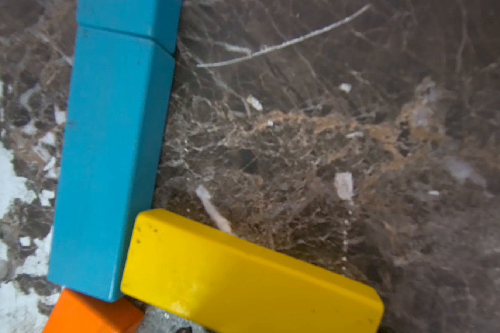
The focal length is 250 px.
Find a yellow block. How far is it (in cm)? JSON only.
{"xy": [283, 305], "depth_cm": 8.5}
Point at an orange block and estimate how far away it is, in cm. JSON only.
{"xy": [89, 330], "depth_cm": 9.6}
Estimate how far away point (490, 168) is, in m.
0.088
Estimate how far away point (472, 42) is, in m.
0.085
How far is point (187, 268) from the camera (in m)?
0.087
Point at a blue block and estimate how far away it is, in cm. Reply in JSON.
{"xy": [123, 67], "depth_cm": 8.4}
